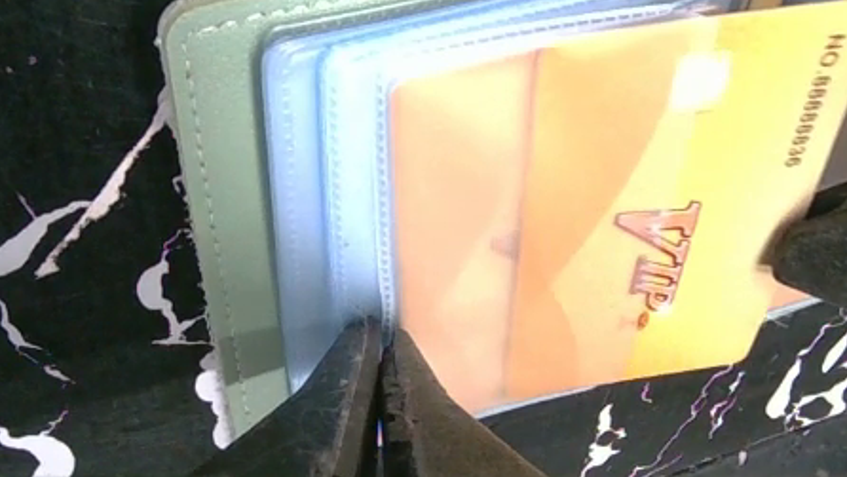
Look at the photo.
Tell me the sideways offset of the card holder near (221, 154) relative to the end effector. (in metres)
Left 0.021 metres
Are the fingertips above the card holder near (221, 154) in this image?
No
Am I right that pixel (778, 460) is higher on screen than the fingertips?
No
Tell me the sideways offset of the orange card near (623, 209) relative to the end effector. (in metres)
Right 0.043 metres
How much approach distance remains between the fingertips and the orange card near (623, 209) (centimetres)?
1.2 centimetres
